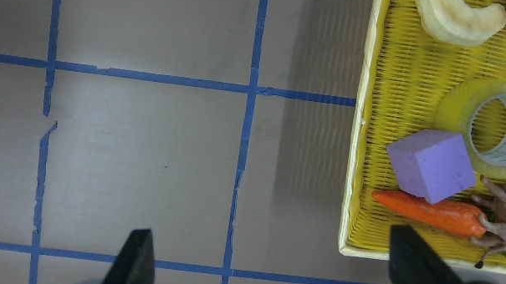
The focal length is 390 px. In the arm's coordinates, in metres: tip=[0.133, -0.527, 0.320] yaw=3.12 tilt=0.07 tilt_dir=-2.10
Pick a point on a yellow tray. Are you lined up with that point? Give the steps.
Yellow tray: at (410, 70)
Where the gripper would land: (243, 132)
Error right in the image ~ 0.201 m
Error up in the image ~ 0.072 m
Image right, in the arm's axes = (cos(yaw), sin(yaw)) = (cos(3.12), sin(3.12)) = (-1.000, 0.022)
Image up, in the arm's axes = (-sin(yaw), cos(yaw)) = (-0.022, -1.000)
Move = error right * image right + error up * image up = 0.201 * (-1.000, 0.022) + 0.072 * (-0.022, -1.000) = (-0.203, -0.068) m
Target = tip + move = (0.133, -0.527) + (-0.203, -0.068) = (-0.070, -0.595) m
Distance to move = sqrt((-0.203)**2 + (-0.068)**2) = 0.214 m
Lined up (within 0.02 m)? 0.214 >= 0.02, so no
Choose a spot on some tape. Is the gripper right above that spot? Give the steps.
Tape: at (458, 109)
Where the gripper would land: (243, 132)
Error right in the image ~ 0.238 m
Error up in the image ~ 0.026 m
Image right, in the arm's axes = (cos(yaw), sin(yaw)) = (cos(3.12), sin(3.12)) = (-1.000, 0.022)
Image up, in the arm's axes = (-sin(yaw), cos(yaw)) = (-0.022, -1.000)
Move = error right * image right + error up * image up = 0.238 * (-1.000, 0.022) + 0.026 * (-0.022, -1.000) = (-0.239, -0.021) m
Target = tip + move = (0.133, -0.527) + (-0.239, -0.021) = (-0.106, -0.548) m
Distance to move = sqrt((-0.239)**2 + (-0.021)**2) = 0.240 m
Lined up (within 0.02 m)? 0.240 >= 0.02, so no
